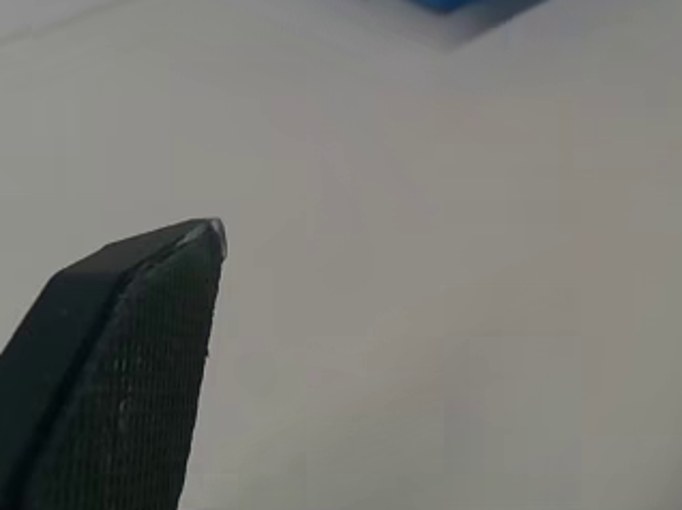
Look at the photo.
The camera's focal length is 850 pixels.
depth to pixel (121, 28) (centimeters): 29.7
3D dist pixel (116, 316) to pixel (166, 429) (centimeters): 1.5
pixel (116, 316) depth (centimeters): 7.6
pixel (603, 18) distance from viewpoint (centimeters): 24.6
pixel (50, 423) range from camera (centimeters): 6.6
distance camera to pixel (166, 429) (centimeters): 8.6
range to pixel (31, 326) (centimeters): 7.5
